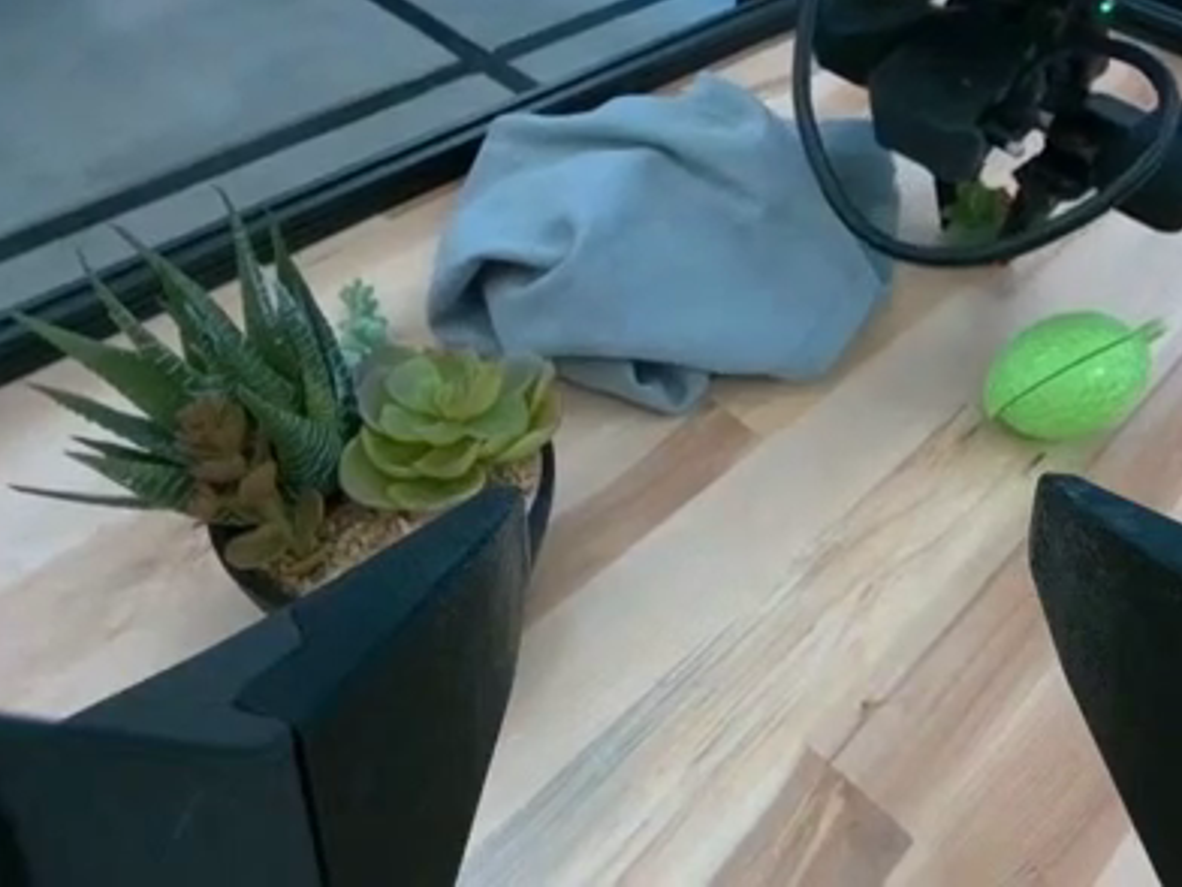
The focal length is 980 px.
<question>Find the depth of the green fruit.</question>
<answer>37.9 cm</answer>
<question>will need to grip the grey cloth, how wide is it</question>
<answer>20.1 cm</answer>
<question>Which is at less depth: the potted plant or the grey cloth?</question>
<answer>the potted plant</answer>
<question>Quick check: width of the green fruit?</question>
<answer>5.7 cm</answer>
